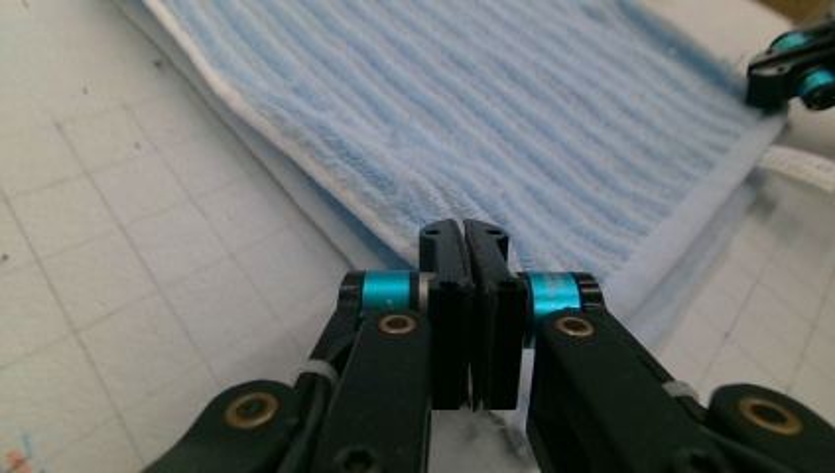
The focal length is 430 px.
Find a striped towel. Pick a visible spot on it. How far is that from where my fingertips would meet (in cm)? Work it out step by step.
Where the fingertips would meet: pixel (454, 264), depth ≈ 11.4 cm
Striped towel: pixel (540, 117), depth ≈ 19.7 cm
Forward = object depth − fingertip depth = 19.7 − 11.4 = 8.3 cm
Right of the fingertips ≈ 4.7 cm
Down from the fingertips ≈ -6.2 cm
Distance = √(forward² + right² + down²) = √(8.3² + 4.7² + (-6.2)²) = 11.4 cm
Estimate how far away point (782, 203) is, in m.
0.211
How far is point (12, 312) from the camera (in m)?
0.102
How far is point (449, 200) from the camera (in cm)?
14.8
